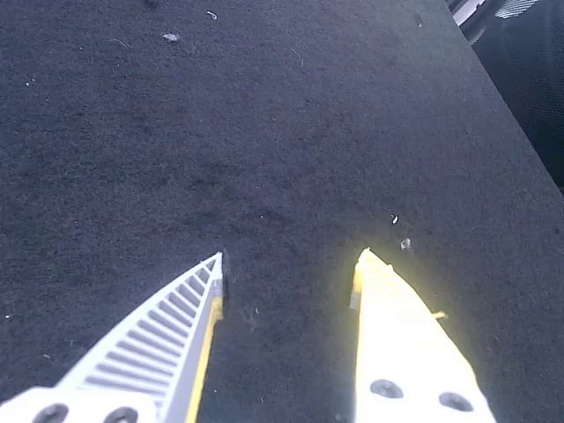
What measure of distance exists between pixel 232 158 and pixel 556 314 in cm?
27.9

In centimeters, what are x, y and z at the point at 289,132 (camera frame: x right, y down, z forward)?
(1.2, -5.0, 27.1)

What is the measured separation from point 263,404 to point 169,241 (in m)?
0.088

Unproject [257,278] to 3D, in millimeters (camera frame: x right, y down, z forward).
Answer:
(-7, 38, 213)

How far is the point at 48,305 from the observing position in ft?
0.541

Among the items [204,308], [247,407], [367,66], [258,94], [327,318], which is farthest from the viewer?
[367,66]

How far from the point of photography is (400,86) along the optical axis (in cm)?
35.8

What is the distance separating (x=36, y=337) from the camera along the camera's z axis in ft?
0.518

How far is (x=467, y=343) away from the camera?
0.255m

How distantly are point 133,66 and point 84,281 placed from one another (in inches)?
5.19

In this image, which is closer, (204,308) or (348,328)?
(204,308)

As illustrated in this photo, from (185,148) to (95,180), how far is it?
0.053 m

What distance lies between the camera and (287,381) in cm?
19.5

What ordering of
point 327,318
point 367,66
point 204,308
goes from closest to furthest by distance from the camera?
point 204,308 < point 327,318 < point 367,66

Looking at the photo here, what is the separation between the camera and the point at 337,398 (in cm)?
20.1

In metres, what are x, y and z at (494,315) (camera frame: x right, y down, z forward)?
(0.154, 0.076, 0.278)

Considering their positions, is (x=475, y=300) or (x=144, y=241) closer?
(x=144, y=241)

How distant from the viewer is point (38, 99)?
0.667ft

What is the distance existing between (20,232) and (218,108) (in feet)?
0.430

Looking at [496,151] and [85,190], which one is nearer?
[85,190]

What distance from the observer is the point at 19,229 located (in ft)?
0.566

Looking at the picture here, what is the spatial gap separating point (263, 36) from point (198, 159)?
0.132m

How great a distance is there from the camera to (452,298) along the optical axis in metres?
0.268
